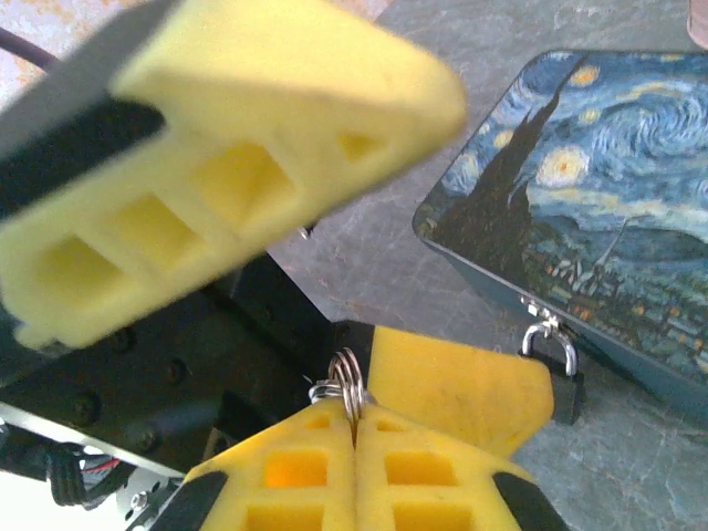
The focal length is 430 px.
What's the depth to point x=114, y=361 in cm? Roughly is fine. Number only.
9
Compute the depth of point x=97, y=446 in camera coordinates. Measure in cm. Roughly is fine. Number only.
8
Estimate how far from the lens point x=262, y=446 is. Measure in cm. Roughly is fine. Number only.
7
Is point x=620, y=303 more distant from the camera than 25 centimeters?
no
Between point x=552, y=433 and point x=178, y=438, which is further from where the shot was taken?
point x=552, y=433
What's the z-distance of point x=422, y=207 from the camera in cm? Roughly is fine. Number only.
24
